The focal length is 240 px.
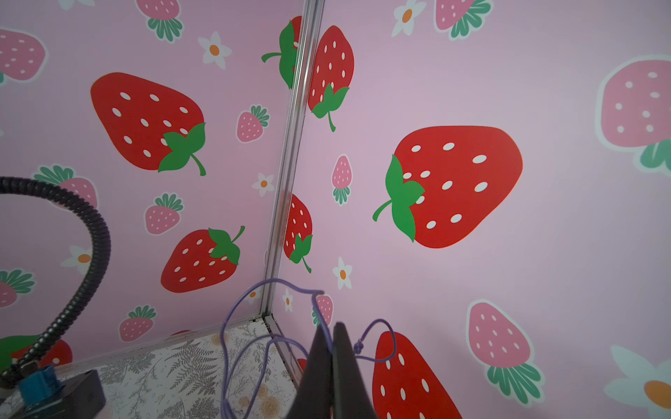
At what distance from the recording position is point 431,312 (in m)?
0.340

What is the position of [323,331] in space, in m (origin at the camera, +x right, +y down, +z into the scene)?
(-0.003, 0.045, 0.088)

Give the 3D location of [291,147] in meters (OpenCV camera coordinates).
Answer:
(-0.108, -0.142, 0.635)

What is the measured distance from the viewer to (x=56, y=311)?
0.480m

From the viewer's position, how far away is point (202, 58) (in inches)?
19.25

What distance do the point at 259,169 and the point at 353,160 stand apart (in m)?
0.284

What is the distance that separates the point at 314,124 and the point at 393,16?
0.858ft

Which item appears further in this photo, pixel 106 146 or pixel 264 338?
pixel 264 338

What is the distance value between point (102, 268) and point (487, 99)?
0.413 metres

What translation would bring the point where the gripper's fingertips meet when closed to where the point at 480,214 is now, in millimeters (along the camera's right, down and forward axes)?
(187, -38, 199)

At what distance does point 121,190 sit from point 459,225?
625 millimetres

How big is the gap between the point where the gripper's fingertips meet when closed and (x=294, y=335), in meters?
0.633

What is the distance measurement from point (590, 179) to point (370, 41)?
389 mm

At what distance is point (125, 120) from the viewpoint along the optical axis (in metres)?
0.451

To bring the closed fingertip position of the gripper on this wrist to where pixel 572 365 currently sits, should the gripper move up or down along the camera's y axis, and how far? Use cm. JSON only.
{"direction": "down", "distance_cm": 9.6}

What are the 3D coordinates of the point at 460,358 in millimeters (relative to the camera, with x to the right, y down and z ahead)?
(169, 189, 307)

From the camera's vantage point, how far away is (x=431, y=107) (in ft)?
1.140

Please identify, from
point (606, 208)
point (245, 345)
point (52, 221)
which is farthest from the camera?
point (245, 345)

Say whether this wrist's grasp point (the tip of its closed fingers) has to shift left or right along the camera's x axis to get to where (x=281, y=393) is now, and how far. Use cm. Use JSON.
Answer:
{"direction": "left", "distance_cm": 11.1}

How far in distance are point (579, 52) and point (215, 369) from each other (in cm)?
77.7

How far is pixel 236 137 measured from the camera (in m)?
0.575

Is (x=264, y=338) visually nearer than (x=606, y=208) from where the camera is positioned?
No

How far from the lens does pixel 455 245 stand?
315mm

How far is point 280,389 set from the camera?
0.533 meters

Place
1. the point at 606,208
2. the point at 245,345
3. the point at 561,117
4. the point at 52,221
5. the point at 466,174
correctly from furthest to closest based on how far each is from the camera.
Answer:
the point at 245,345, the point at 52,221, the point at 466,174, the point at 561,117, the point at 606,208

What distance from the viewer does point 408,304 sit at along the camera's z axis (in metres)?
0.372
